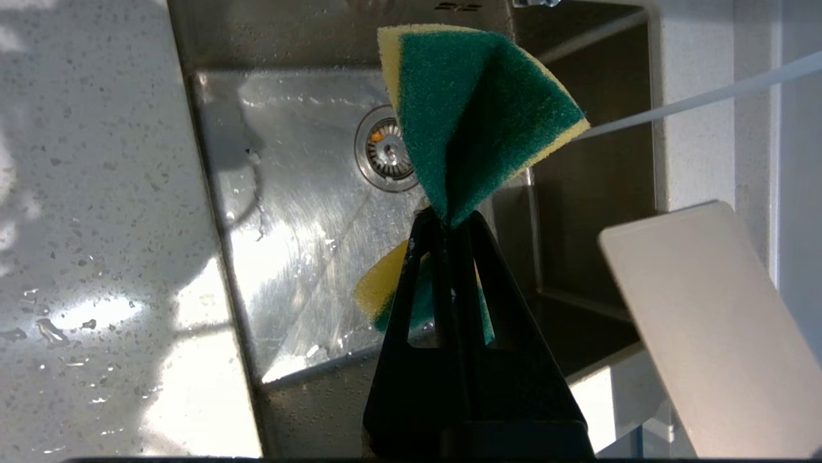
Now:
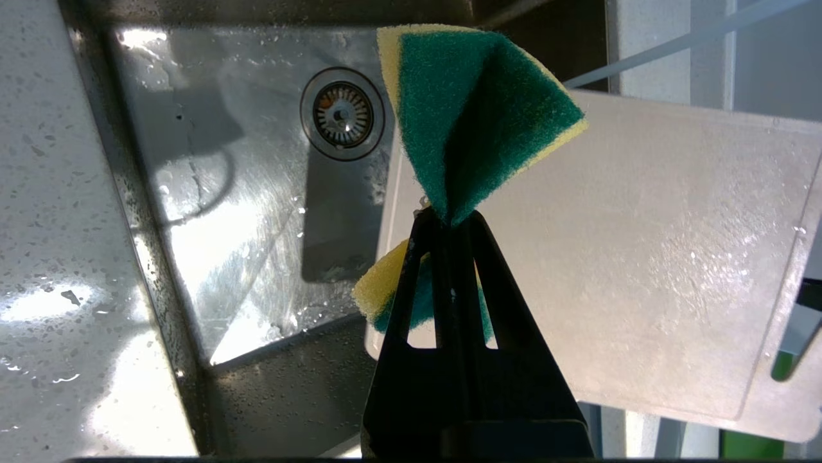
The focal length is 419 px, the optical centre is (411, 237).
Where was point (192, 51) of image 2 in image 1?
[262, 91]
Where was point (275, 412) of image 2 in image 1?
[325, 432]
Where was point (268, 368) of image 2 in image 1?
[316, 388]
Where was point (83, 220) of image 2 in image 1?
[184, 247]
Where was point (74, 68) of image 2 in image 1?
[187, 115]
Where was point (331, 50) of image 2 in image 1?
[384, 89]
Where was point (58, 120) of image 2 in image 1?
[172, 159]
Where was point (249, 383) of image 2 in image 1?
[299, 402]
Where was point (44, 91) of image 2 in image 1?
[163, 135]
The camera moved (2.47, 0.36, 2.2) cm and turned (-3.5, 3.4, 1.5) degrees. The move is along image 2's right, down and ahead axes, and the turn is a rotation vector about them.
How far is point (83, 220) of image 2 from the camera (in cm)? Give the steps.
In image 1: (184, 247)
Lens distortion: small
Without the rotation = (184, 247) rotated by (3.5, -3.4, -1.5) degrees = (151, 228)
Parallax in x = 151 − 83 = 68 px
Pixels from centre = 151 − 411 = -260 px
Depth = (focal length × move right − pixels from centre × move ahead) ÷ parallax = (419 × 2.47 − (-260) × 2.2) ÷ 68 = (1034.93 − (-572)) ÷ 68 = 1606.93 ÷ 68 = 23.6 cm
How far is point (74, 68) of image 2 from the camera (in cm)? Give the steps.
In image 1: (187, 115)
Lens distortion: small
Without the rotation = (187, 115) rotated by (3.5, -3.4, -1.5) degrees = (145, 88)
Parallax in x = 145 − 74 = 71 px
Pixels from centre = 145 − 411 = -266 px
Depth = (focal length × move right − pixels from centre × move ahead) ÷ parallax = (419 × 2.47 − (-266) × 2.2) ÷ 71 = (1034.93 − (-585.2)) ÷ 71 = 1620.13 ÷ 71 = 22.8 cm
